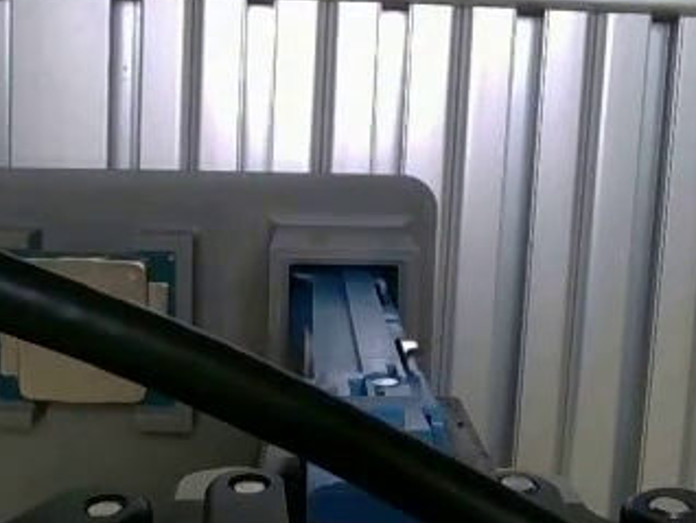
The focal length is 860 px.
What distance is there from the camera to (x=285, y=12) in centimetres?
25.1

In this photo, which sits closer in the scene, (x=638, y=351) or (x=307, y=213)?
(x=307, y=213)

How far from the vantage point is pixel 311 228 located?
0.236 metres

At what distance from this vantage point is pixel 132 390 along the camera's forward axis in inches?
9.69

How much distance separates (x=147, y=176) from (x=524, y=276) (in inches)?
4.64

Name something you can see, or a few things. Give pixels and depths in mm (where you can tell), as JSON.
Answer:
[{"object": "square silver processor chip", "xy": [66, 373]}, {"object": "black cable", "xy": [38, 305]}, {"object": "blue-framed disk", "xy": [353, 338], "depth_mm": 173}]

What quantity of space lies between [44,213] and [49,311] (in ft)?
0.603

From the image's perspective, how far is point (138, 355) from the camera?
0.077 metres

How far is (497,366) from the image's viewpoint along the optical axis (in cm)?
27.2

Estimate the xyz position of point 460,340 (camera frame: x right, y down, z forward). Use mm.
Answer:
(34, 24, 269)

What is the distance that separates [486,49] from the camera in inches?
10.09

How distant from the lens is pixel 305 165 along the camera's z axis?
0.257 m

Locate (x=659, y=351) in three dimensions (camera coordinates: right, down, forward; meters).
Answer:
(0.096, 0.027, 0.273)

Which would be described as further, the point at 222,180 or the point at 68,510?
the point at 222,180

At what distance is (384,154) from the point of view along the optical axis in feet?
0.851

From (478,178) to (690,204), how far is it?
6.5 centimetres

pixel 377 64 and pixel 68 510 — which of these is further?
pixel 377 64

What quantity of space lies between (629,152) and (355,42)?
0.089 m
